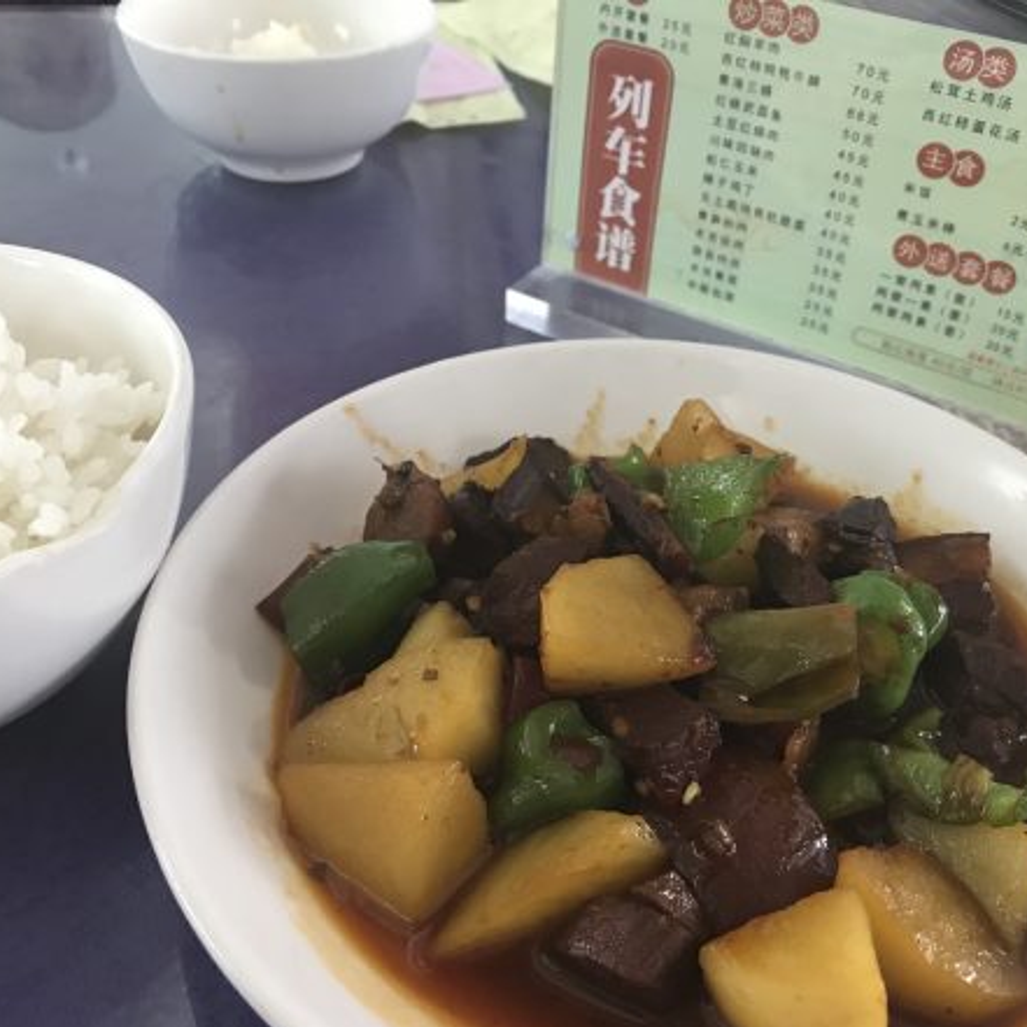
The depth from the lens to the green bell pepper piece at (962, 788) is 346 millimeters.
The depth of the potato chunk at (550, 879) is 330 millimeters.
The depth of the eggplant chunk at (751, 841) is 334 millimeters.
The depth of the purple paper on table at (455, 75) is 692 millimeters.
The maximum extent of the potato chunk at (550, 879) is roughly 46 millimeters.
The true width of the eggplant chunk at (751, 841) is 30 millimeters.
